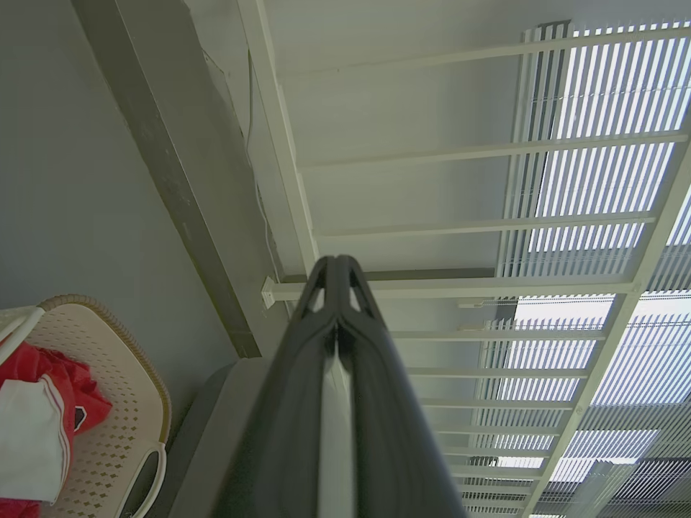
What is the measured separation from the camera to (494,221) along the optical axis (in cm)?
83.4

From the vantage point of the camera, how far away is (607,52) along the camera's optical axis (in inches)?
29.09

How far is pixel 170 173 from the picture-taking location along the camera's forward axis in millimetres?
654

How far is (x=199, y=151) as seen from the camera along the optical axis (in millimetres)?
712

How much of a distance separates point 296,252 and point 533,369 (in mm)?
854

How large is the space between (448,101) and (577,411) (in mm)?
1068

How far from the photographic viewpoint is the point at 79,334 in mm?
410

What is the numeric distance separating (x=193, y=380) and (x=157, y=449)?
0.32 metres

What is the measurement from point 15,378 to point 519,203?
99.1 cm

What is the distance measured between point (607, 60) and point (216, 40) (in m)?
0.85

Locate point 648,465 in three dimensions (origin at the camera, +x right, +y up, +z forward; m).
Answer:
(1.348, -0.924, 1.592)

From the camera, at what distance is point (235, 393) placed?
2.252ft

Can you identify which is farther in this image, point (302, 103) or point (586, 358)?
point (586, 358)

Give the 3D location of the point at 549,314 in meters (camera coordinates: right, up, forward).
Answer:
(0.608, -0.166, 1.085)

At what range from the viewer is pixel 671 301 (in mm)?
1096

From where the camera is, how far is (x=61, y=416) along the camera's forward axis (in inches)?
15.26

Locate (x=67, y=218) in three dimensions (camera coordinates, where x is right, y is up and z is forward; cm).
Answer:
(-40.8, 5.9, 48.0)

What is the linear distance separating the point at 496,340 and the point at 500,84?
0.71 m

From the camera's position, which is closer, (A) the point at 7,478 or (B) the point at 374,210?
(A) the point at 7,478

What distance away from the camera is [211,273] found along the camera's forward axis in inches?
31.84

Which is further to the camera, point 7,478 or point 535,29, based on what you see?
point 535,29

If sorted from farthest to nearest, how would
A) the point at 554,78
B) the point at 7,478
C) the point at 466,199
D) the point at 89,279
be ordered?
the point at 466,199
the point at 554,78
the point at 89,279
the point at 7,478

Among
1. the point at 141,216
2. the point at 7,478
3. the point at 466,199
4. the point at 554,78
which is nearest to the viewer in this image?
the point at 7,478
